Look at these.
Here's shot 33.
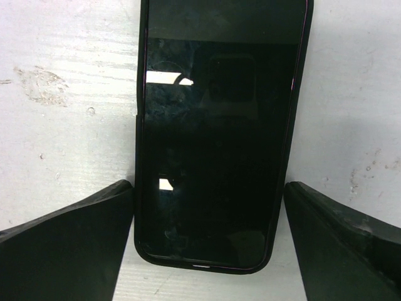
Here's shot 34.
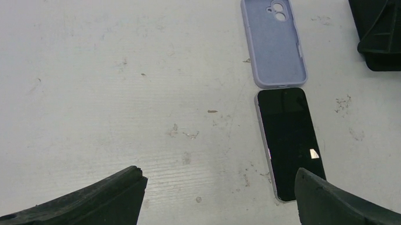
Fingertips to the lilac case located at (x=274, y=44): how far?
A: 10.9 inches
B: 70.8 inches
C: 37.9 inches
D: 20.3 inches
A
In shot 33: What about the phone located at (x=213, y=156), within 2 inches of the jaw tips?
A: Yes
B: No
A
